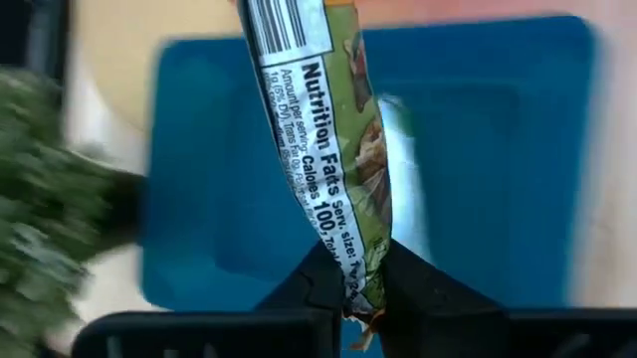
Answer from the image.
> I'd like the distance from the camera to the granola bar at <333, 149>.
Around 6.9 centimeters.
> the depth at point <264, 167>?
26.8 centimeters.
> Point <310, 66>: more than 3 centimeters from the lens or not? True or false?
true
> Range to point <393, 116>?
That's 23.3 centimeters.
